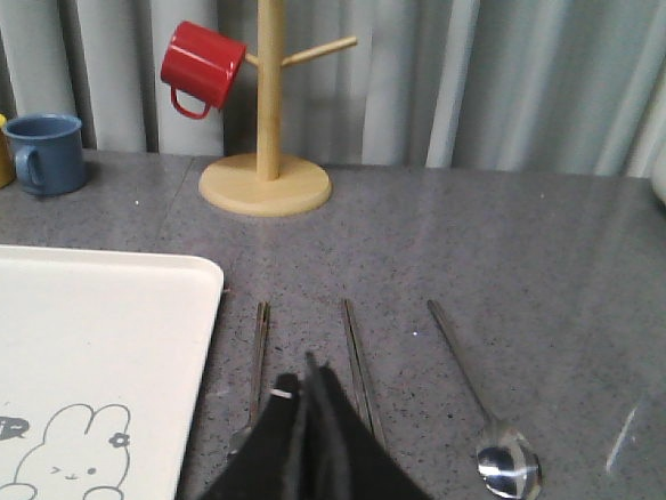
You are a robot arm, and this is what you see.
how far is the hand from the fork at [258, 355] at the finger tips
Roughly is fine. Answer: 29 centimetres
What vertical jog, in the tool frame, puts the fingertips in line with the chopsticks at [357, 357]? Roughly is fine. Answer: down: 13 centimetres
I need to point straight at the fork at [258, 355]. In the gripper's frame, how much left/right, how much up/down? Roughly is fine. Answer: left: 3 centimetres and down: 13 centimetres
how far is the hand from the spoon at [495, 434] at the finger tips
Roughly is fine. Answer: 27 centimetres
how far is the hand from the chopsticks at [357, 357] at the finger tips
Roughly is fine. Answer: 29 centimetres
